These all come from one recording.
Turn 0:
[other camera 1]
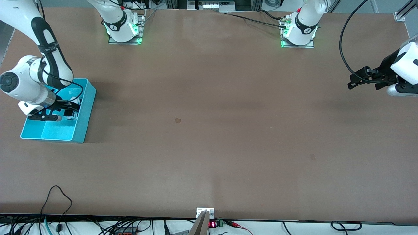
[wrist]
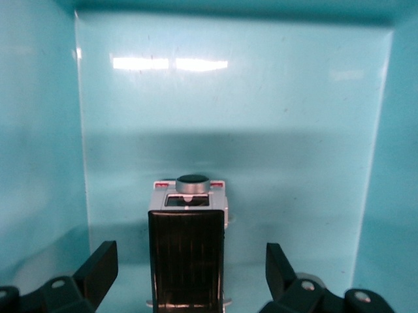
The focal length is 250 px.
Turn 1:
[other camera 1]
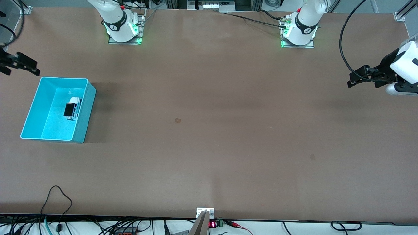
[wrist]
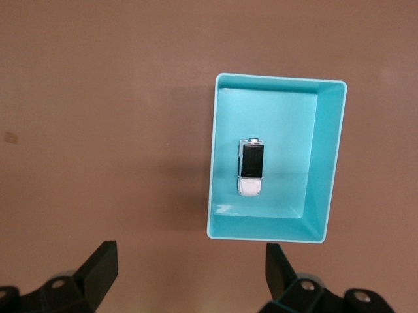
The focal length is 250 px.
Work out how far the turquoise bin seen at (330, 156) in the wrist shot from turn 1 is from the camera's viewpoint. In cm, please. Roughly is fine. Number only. 49
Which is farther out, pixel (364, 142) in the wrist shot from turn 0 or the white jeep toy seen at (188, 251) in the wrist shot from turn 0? pixel (364, 142) in the wrist shot from turn 0
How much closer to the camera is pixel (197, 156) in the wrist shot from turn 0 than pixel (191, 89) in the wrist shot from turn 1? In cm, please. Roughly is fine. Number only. 37
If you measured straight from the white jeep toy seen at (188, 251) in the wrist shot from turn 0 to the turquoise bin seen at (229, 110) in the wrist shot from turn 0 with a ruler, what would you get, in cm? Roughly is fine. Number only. 10
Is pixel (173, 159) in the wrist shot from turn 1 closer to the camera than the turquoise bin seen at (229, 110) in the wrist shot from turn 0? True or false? false
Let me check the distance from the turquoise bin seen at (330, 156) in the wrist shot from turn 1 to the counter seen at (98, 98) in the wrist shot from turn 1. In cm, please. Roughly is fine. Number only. 50
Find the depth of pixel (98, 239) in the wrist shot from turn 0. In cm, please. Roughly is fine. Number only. 19
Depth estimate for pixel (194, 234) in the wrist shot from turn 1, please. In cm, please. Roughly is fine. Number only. 61
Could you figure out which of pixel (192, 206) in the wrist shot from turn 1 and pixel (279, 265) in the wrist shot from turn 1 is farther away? pixel (192, 206) in the wrist shot from turn 1
